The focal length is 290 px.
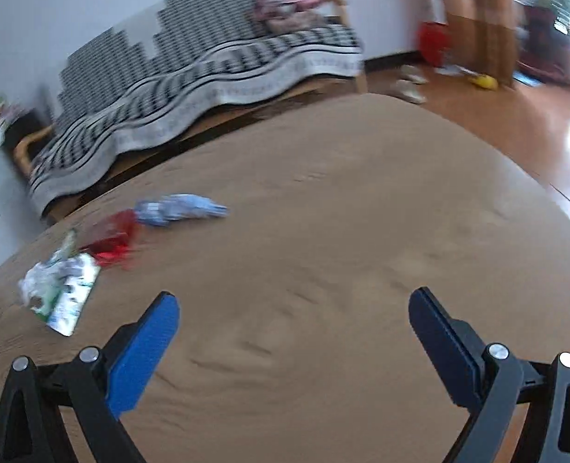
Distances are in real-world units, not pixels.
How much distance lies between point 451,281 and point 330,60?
1069 mm

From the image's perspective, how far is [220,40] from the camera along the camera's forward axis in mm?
1237

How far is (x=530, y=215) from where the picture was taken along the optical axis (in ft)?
0.655

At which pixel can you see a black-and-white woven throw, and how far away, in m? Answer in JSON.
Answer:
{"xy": [209, 63], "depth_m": 0.986}

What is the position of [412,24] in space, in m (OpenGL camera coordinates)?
(0.968, 1.570, -1.589)

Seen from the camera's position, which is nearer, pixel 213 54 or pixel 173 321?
pixel 173 321

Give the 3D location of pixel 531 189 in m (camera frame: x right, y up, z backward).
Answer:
(0.264, 0.041, -0.218)

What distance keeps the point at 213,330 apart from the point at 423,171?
10.48 inches

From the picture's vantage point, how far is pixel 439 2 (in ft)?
4.654

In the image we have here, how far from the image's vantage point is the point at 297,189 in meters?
0.322

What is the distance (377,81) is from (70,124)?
195.5 centimetres

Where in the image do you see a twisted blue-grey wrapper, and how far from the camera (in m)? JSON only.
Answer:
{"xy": [177, 208], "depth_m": 0.332}

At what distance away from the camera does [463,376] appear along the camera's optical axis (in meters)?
0.061

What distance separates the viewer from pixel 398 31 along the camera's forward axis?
1.610 m

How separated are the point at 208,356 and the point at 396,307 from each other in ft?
0.496

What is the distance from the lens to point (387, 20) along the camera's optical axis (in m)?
1.542

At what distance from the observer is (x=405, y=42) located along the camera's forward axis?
1.681 metres

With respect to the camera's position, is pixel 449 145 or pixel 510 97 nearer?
pixel 449 145

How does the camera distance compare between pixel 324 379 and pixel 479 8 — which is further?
pixel 479 8
